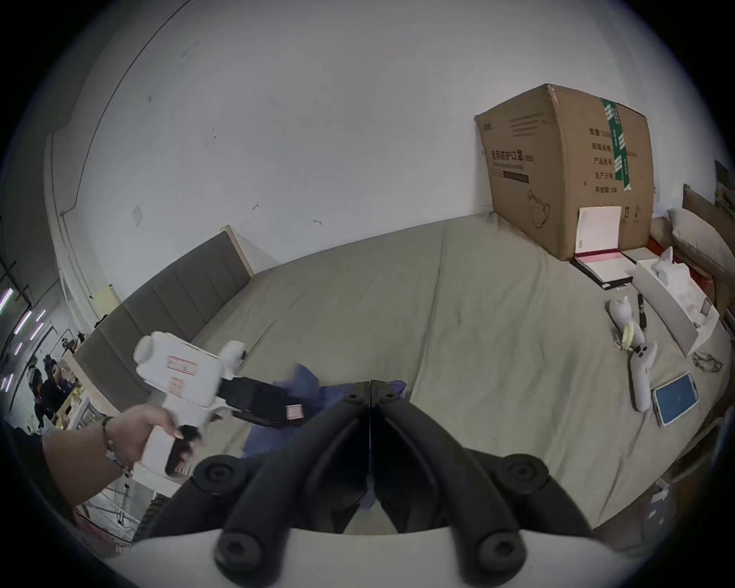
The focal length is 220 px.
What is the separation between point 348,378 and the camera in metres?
0.39

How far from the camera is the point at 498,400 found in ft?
0.85

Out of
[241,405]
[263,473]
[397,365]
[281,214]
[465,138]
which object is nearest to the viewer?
[263,473]

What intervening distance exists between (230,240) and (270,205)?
0.37m

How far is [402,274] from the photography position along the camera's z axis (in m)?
0.66

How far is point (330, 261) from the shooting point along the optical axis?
38.98 inches

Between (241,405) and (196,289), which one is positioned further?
(196,289)

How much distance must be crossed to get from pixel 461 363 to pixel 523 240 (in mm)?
553

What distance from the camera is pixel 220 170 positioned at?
38.57 inches

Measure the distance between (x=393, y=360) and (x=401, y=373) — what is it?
3.6 cm

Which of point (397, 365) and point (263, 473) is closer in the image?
point (263, 473)

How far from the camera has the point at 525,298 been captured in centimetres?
40.4

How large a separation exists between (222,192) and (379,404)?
4.883 ft

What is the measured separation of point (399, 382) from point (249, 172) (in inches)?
50.32

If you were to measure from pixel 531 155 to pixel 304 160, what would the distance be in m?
0.99

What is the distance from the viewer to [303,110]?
79.1cm

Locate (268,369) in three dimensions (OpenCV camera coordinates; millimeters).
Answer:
(-242, 185, 480)

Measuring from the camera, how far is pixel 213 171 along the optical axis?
3.228 feet

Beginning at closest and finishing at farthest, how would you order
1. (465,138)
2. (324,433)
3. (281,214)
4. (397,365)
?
(324,433) < (397,365) < (465,138) < (281,214)

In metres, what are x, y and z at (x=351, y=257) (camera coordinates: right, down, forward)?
(-0.070, -0.158, 0.930)

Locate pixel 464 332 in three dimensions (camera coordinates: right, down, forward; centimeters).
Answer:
(19.0, 7.5, 39.3)

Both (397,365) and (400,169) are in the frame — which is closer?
(397,365)

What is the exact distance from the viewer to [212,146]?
0.89 meters
